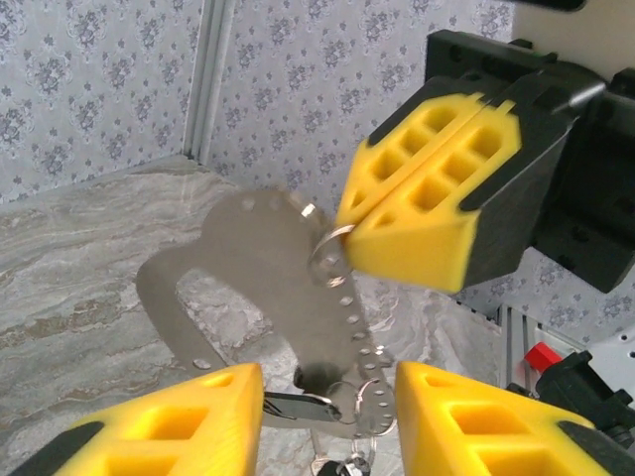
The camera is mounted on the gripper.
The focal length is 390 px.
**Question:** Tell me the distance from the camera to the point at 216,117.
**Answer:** 85.1 cm.

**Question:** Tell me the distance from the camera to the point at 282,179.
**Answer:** 84.5 cm.

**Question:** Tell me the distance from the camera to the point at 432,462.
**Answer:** 6.5 cm.

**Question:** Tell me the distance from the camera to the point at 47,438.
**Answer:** 32.5 cm.

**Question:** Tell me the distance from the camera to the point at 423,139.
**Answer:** 12.8 cm.

